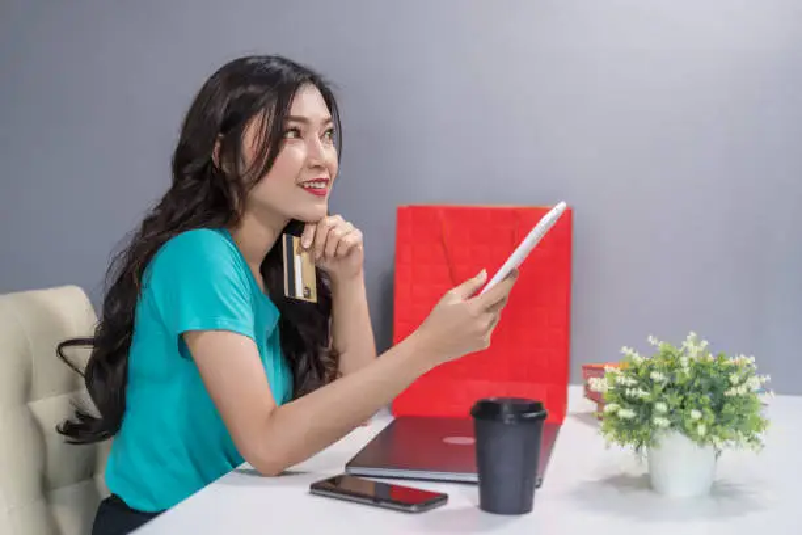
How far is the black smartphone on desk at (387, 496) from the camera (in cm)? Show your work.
Endpoints: (316, 481), (441, 506)
Physical size ≈ 13.5 cm
Apparent size = √((441 - 316)² + (506 - 481)²) = 127 px
Focal length ≈ 990 px
Distance from the camera = focal length · physical size / apparent size = 990 · 13.5 / 127 = 105.2 cm
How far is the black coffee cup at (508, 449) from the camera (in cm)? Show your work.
Endpoints: (508, 397), (508, 515)
Physical size ≈ 11.7 cm
Apparent size = 515 - 397 = 118 px
Distance from the camera = focal length · physical size / apparent size = 990 · 11.7 / 118 = 98.2 cm
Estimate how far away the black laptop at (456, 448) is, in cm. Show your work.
Endpoints: (365, 445), (551, 456)
Physical size ≈ 23.8 cm
Apparent size = √((551 - 365)² + (456 - 445)²) = 186 px
Distance from the camera = focal length · physical size / apparent size = 990 · 23.8 / 186 = 126.7 cm
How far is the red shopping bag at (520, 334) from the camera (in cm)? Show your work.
Endpoints: (465, 205), (465, 417)
Physical size ≈ 33.5 cm
Apparent size = 417 - 205 = 212 px
Distance from the camera = focal length · physical size / apparent size = 990 · 33.5 / 212 = 156.4 cm
